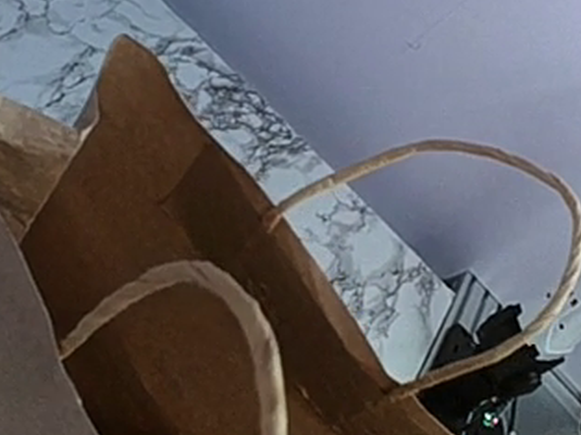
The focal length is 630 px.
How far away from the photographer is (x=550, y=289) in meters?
0.82

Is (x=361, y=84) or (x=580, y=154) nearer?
(x=580, y=154)

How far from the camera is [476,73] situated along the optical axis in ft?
2.44

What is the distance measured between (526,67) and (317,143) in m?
0.31

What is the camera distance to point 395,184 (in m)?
0.86

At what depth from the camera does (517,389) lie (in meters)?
0.62

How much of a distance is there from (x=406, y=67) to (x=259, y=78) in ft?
0.71

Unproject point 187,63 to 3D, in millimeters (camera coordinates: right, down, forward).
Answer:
(-130, -193, 766)

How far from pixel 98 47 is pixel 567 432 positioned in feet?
2.61

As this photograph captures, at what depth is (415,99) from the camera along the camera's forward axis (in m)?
0.79

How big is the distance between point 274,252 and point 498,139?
62.0cm

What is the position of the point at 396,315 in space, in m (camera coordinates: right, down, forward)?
(0.123, 0.115, 0.717)

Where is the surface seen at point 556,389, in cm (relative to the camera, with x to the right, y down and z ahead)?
(38.2, 25.4, 83.0)

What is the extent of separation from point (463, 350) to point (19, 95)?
0.58 meters

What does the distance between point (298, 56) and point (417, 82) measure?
17.0 cm

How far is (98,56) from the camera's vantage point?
0.68m

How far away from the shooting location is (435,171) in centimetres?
82.5

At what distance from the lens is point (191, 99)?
0.73 metres

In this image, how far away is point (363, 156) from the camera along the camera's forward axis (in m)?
0.86

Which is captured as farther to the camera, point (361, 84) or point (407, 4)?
point (361, 84)
